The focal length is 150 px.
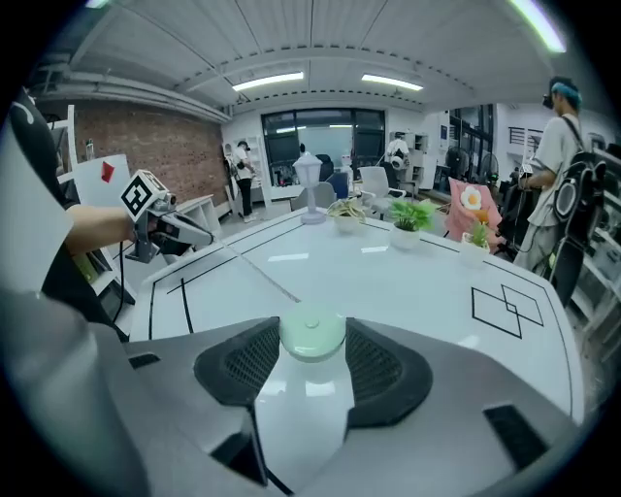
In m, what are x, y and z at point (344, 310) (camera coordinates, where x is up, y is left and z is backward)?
(-0.082, -0.042, -0.180)

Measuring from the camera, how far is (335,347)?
0.271 ft

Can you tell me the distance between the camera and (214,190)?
10.096 ft

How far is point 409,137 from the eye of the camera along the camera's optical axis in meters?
3.00

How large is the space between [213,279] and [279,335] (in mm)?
224

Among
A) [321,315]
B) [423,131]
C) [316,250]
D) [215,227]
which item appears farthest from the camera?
[423,131]

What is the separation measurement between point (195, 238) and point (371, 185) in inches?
87.15

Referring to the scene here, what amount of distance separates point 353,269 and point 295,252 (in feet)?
0.41

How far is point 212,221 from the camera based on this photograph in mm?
2348

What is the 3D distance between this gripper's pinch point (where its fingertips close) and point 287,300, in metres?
0.10

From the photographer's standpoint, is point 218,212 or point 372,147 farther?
point 372,147

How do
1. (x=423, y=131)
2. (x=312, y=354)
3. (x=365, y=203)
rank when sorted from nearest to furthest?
1. (x=312, y=354)
2. (x=365, y=203)
3. (x=423, y=131)

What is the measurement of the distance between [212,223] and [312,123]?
12.228ft

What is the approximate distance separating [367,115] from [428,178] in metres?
2.60

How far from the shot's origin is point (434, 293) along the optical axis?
178 mm

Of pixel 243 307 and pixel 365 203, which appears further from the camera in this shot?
pixel 365 203

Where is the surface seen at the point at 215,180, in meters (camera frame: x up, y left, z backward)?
(1.687, 2.428, -3.092)

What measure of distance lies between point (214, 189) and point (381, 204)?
3664mm

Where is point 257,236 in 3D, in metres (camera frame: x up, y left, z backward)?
(0.030, 0.150, -0.384)

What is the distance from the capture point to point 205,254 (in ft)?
1.05

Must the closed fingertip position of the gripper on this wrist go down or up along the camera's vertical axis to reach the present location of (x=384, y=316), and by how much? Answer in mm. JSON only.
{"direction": "down", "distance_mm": 35}

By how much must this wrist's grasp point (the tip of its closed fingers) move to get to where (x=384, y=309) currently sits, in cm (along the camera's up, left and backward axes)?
(-2.9, -10.2, -6.7)

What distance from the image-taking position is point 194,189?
7.848 feet

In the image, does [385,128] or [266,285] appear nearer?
[266,285]

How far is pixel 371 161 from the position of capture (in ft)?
13.52

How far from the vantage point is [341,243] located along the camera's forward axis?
321mm

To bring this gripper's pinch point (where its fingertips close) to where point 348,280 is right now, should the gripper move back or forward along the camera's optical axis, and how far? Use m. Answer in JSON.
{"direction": "forward", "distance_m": 0.119}
